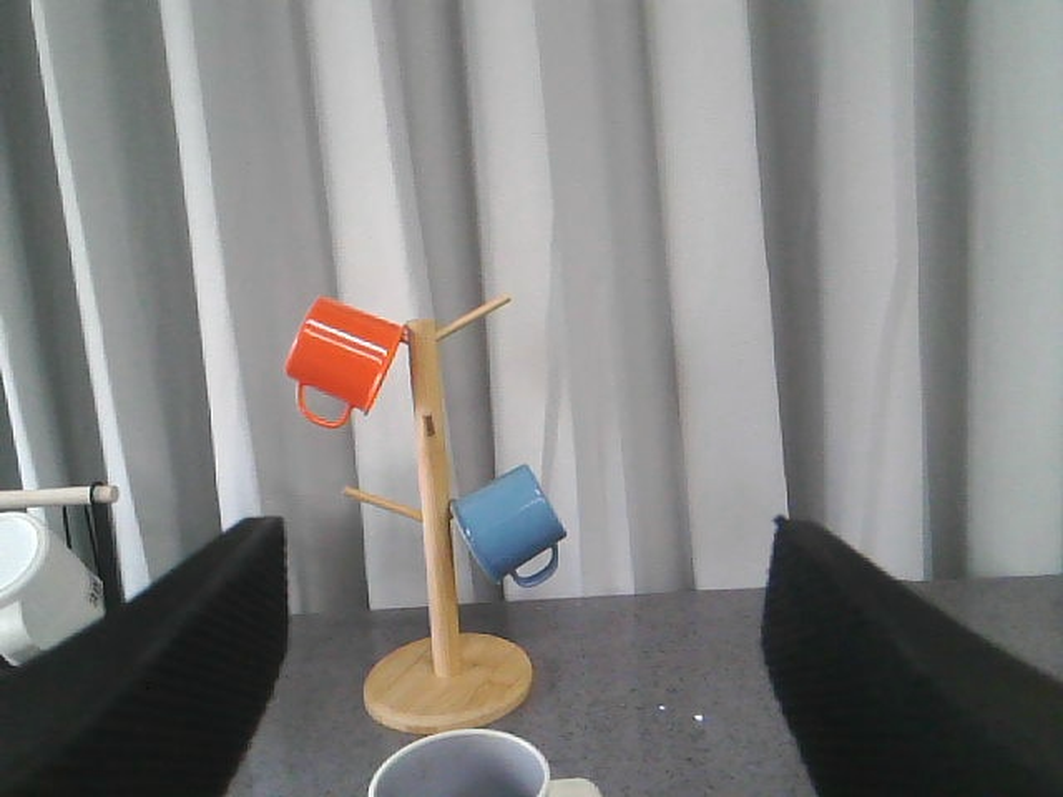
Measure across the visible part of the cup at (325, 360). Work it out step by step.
Actual size ~ 6.9 cm
Endpoints: (291, 347), (381, 383)
Apparent size = sqrt((381 - 291)**2 + (383 - 347)**2) = 97 px
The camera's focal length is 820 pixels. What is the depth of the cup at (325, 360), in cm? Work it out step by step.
Depth = focal length * actual size / apparent size = 820 * 6.9 / 97 = 58.3 cm
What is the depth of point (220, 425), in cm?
78.0
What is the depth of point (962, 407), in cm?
77.3
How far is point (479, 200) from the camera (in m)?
0.75
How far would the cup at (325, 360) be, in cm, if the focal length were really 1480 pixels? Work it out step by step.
Depth = focal length * actual size / apparent size = 1480 * 6.9 / 97 = 105.3 cm
